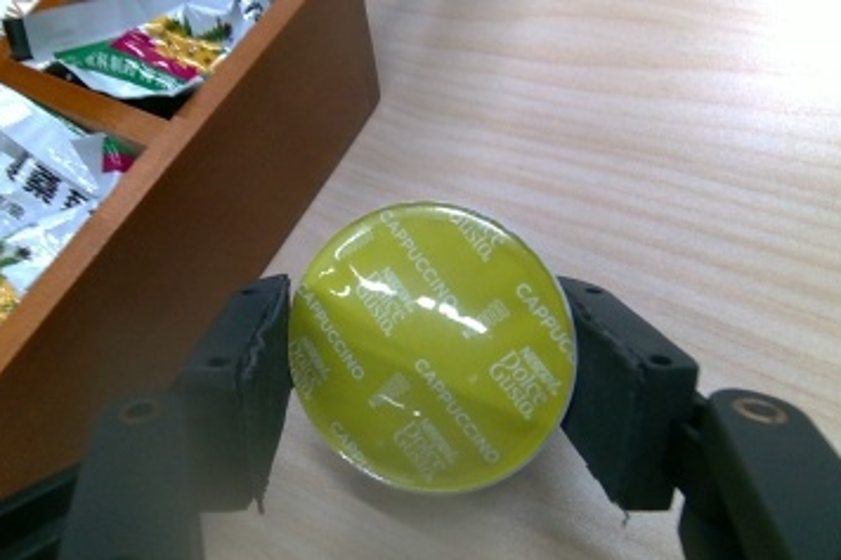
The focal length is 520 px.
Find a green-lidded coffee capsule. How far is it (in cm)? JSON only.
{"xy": [433, 331], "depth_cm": 8.3}
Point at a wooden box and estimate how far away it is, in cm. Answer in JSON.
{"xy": [187, 230], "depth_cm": 11.3}
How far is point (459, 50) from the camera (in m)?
0.173
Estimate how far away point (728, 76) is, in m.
0.152
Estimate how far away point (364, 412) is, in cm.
8.6
